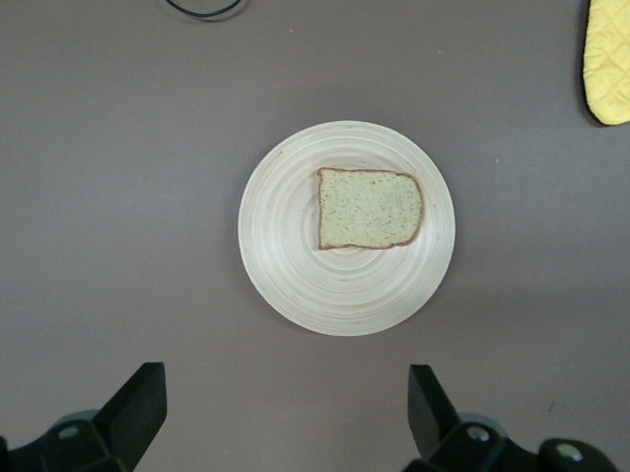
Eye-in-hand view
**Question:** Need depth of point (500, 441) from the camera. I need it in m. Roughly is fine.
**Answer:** 0.10 m.

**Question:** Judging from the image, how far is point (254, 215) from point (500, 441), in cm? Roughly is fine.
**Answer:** 51 cm.

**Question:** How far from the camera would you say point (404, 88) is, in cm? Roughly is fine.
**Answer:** 60 cm.

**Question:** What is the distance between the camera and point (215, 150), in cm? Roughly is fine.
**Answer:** 62 cm.

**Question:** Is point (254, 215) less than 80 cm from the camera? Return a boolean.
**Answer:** True

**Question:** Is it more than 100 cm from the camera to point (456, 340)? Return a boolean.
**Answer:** False

